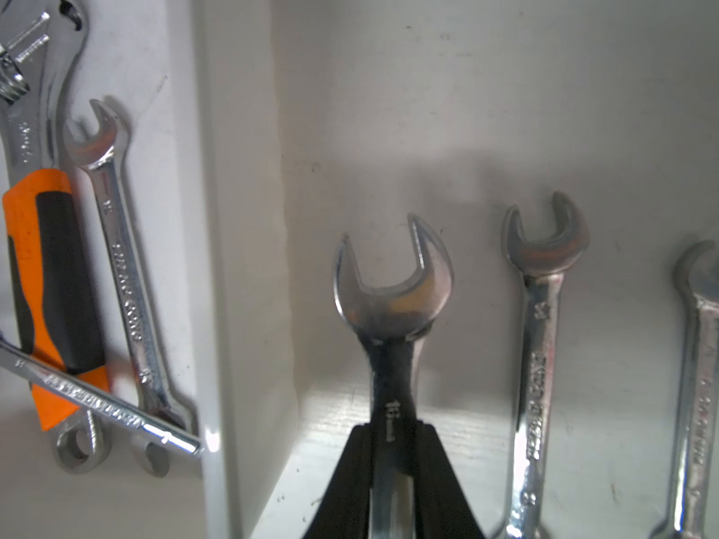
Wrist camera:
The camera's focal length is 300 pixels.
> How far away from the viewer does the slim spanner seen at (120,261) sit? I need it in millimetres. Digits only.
138
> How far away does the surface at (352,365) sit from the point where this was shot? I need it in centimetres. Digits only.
12.7
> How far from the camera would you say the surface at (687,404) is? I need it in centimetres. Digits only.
10.1
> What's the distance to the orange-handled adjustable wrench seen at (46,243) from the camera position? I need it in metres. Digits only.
0.133
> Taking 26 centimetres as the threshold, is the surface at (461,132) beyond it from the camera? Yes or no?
No.
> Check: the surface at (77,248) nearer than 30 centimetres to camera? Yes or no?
Yes.
